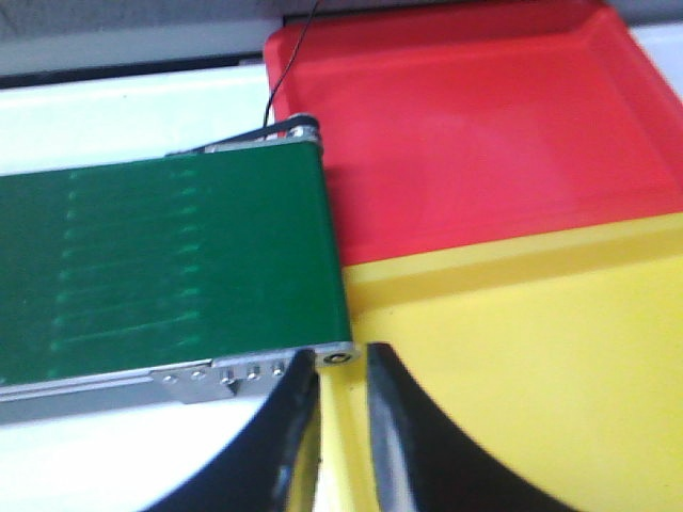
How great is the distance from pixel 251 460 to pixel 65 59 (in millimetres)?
510

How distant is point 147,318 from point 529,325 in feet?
0.820

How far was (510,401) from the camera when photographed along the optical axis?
0.341m

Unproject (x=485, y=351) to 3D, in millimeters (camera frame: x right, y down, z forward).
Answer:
(99, 73, 357)

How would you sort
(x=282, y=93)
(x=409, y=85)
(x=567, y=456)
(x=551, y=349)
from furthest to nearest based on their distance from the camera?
(x=409, y=85)
(x=282, y=93)
(x=551, y=349)
(x=567, y=456)

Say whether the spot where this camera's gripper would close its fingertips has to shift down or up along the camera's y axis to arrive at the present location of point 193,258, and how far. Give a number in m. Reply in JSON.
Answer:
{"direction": "up", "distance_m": 0.023}

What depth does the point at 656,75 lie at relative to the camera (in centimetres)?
44.2

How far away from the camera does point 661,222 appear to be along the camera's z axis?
0.369 metres

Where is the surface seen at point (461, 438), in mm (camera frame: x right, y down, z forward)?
(18, 29, 77)

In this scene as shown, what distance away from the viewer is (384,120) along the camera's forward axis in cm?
46.3

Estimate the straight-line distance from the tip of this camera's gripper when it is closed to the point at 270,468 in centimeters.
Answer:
4.8

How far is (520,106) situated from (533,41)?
0.283 feet

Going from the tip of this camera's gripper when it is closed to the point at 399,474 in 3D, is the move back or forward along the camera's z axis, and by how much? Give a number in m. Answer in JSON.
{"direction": "back", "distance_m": 0.043}

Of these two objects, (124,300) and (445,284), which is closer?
(124,300)

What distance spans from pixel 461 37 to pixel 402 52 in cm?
5.7

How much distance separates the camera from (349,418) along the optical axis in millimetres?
335

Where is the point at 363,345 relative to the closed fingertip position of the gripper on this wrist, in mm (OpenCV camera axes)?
(14, 37, 243)

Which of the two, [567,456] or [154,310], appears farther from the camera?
[567,456]

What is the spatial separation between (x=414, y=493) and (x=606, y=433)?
1.057ft

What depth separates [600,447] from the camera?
0.326m

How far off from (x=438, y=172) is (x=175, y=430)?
0.275 m

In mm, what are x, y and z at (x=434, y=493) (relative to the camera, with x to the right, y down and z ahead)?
(12, 30, 63)

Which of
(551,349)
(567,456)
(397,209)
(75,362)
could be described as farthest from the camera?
(397,209)

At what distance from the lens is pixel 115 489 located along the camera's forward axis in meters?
0.320

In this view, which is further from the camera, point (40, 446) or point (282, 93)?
point (282, 93)

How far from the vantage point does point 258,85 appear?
1.605 feet

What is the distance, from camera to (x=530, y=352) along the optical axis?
357mm
